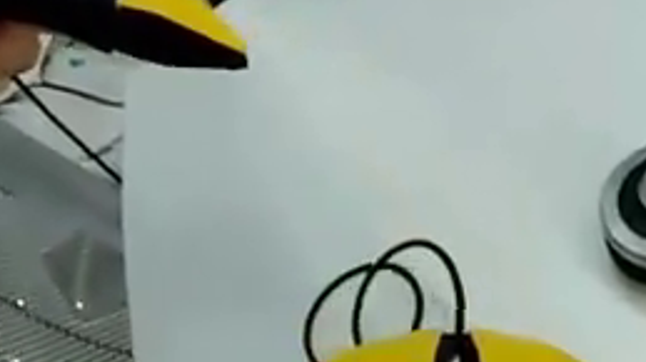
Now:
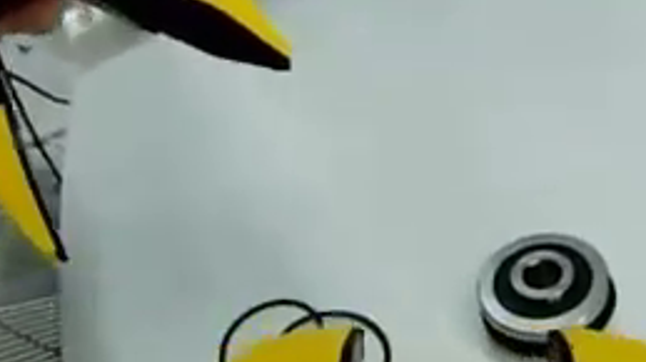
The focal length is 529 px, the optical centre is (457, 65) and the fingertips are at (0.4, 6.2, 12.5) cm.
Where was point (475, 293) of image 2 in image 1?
[598, 216]
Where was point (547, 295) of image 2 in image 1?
out of view
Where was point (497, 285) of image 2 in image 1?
[623, 205]
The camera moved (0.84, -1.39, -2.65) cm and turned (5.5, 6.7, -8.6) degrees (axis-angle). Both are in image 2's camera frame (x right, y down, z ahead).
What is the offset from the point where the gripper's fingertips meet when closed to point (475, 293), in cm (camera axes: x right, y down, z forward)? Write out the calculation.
In image 1: (598, 216)
Lens distortion: too large to triangulate
Depth ≈ 17.5 cm
Right of the camera ≈ 0.6 cm
Down from the camera ≈ 8.0 cm
Offset = (right, down, depth) - fingertips = (0.6, 8.0, 17.5) - (0.4, 6.2, 12.5) = (0.2, 1.8, 5.0) cm
If I closed now, would that point be between the fingertips? no
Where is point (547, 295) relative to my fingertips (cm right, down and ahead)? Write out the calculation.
In image 1: out of view, so can't triangulate
Depth ≈ 14.7 cm
Right of the camera ≈ 2.7 cm
Down from the camera ≈ 6.9 cm
Offset = (right, down, depth) - fingertips = (2.7, 6.9, 14.7) - (0.4, 6.2, 12.5) = (2.3, 0.7, 2.2) cm
If I closed now, would that point be between the fingertips? no
